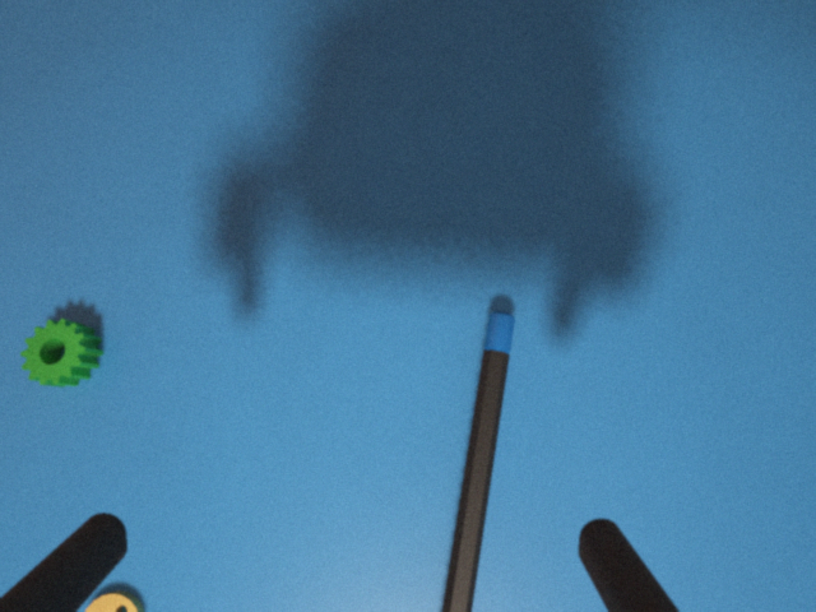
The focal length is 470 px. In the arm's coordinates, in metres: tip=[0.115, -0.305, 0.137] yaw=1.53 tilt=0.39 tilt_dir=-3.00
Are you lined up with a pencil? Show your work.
Pencil: at (478, 466)
Spot straight below the gripper: (386, 492)
Offset right in the image ≈ 0.031 m
Offset up in the image ≈ 0.010 m
Image right, in the arm's axes = (cos(yaw), sin(yaw)) = (cos(1.53), sin(1.53)) = (0.041, 0.999)
Image up, in the arm's axes = (-sin(yaw), cos(yaw)) = (-0.999, 0.041)
Move = offset right * image right + offset up * image up = 0.031 * (0.041, 0.999) + 0.010 * (-0.999, 0.041) = (-0.009, 0.031) m
New position = tip + move = (0.115, -0.305) + (-0.009, 0.031) = (0.106, -0.274) m
Length of the move = sqrt((-0.009)^2 + 0.031^2) = 0.032 m
Lined up (within 0.02 m)? 0.032 >= 0.02, so no
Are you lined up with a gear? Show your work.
Gear: at (52, 348)
Spot straight below the gripper: (386, 492)
Offset right in the image ≈ -0.124 m
Offset up in the image ≈ 0.048 m
Image right, in the arm's axes = (cos(yaw), sin(yaw)) = (cos(1.53), sin(1.53)) = (0.041, 0.999)
Image up, in the arm's axes = (-sin(yaw), cos(yaw)) = (-0.999, 0.041)
Move = offset right * image right + offset up * image up = -0.124 * (0.041, 0.999) + 0.048 * (-0.999, 0.041) = (-0.053, -0.122) m
New position = tip + move = (0.115, -0.305) + (-0.053, -0.122) = (0.062, -0.427) m
Length of the move = sqrt((-0.053)^2 + (-0.122)^2) = 0.133 m
Lined up (within 0.02 m)? 0.133 >= 0.02, so no
